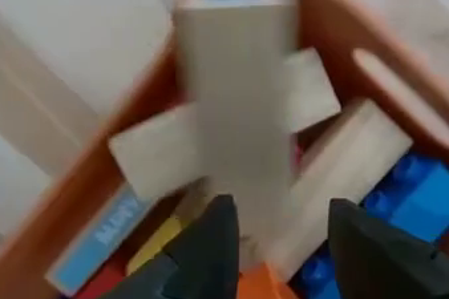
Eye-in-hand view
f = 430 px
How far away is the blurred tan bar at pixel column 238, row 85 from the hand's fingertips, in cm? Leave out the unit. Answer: 3.7
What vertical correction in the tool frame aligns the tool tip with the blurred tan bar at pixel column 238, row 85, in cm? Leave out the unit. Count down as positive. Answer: -2.8
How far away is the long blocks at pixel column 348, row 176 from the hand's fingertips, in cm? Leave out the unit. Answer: 4.6
